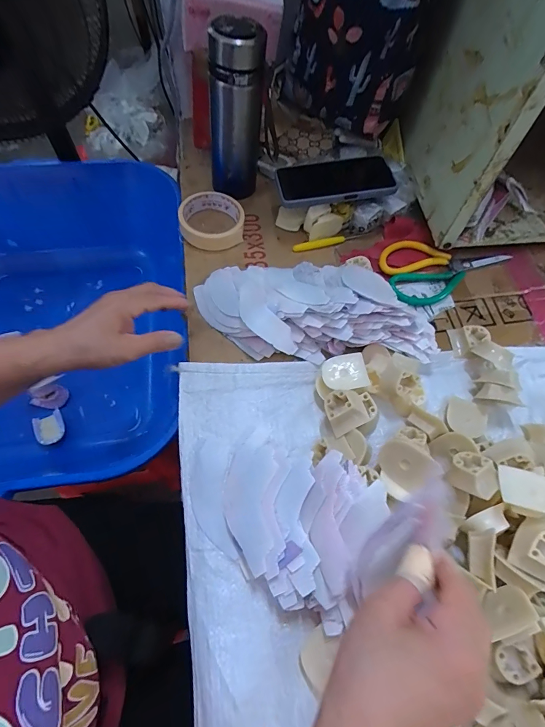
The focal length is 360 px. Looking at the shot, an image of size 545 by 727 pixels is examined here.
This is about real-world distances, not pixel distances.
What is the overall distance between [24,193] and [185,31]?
1.505 feet

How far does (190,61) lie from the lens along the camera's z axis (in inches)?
20.54

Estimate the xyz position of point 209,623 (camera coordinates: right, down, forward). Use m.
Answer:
(-0.056, 0.233, 0.319)

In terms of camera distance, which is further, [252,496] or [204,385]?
[204,385]

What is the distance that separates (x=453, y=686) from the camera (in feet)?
0.62

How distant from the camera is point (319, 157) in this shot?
0.57 metres

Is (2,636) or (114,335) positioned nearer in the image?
(2,636)

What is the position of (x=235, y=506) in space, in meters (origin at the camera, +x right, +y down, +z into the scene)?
(-0.037, 0.142, 0.355)

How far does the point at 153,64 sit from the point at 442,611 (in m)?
1.39

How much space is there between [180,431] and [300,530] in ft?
0.54

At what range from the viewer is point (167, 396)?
0.64m

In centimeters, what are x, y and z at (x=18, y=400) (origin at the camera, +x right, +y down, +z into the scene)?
(-44.4, 6.5, 62.5)

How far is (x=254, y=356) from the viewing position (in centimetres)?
44.1

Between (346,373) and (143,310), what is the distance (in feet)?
0.76

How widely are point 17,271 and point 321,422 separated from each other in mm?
714

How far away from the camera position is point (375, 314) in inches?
16.17

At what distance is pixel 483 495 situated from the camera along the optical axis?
32.4 cm

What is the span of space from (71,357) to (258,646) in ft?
1.02

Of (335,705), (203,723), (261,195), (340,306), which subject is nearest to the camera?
(335,705)

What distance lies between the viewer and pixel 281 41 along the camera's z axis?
0.50 meters

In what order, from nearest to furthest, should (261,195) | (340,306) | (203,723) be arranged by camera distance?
(203,723) → (340,306) → (261,195)

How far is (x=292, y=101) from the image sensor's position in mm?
518

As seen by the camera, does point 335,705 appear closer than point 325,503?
Yes
